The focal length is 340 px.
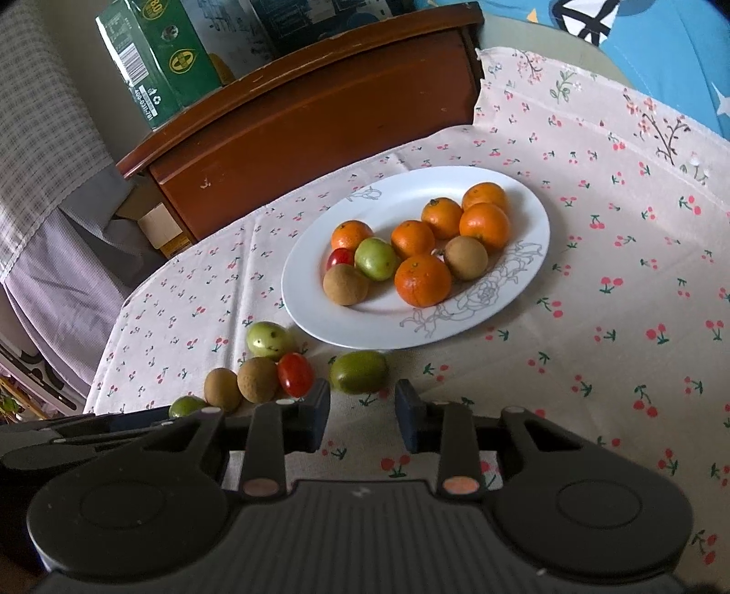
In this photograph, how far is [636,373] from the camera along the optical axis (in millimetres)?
122

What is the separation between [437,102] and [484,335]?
0.329 meters

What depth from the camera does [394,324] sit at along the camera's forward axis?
19.6 cm

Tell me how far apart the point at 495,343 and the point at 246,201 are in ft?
1.206

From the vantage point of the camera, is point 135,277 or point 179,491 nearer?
point 179,491

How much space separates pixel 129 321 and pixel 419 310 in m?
0.378

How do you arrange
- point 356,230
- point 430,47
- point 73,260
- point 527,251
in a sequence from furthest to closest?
point 73,260 → point 430,47 → point 356,230 → point 527,251

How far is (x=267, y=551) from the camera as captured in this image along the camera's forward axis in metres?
0.040

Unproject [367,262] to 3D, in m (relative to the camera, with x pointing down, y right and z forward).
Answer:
(-0.029, 0.005, 0.221)

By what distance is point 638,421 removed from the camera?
10.8 centimetres

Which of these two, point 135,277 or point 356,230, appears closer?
point 356,230

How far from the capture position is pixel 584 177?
9.20 inches

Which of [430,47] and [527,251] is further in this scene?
[430,47]

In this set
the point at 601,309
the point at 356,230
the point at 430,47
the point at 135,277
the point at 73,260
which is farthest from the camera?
the point at 135,277

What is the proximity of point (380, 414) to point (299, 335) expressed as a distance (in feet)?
0.302

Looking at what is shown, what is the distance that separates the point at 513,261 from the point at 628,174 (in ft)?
0.453

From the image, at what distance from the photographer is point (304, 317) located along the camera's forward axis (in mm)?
224

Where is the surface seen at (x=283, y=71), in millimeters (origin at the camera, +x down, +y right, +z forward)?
(-258, -84, 300)

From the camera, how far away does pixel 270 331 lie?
21.4 centimetres

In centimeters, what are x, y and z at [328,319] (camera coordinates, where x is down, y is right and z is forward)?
(0.8, -2.1, 21.8)

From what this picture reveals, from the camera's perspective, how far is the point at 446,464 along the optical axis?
6.5cm

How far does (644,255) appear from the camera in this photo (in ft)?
0.526

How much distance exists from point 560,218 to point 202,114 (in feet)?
1.244
